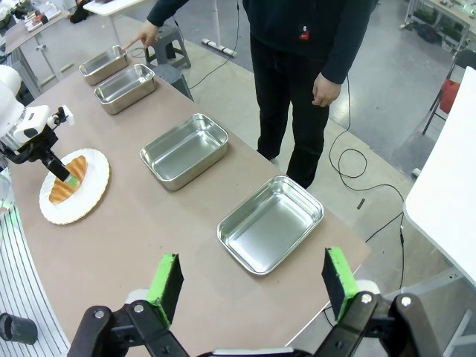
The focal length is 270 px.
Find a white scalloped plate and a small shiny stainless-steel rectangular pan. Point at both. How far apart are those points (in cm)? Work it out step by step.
White scalloped plate: pixel (68, 211), depth ~ 55.7 cm
Small shiny stainless-steel rectangular pan: pixel (266, 227), depth ~ 53.2 cm
Gap across the image ~ 46.5 cm
Depth gap = 55.7 - 53.2 = 2.5 cm
Total distance = sqrt(gap across the image**2 + depth gap**2) = sqrt(46.5**2 + 2.5**2) = 46.6 cm
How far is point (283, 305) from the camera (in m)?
0.446
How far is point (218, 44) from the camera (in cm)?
246.6
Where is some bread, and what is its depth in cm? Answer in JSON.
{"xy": [62, 191], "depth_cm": 57.1}
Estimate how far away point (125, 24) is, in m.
3.155
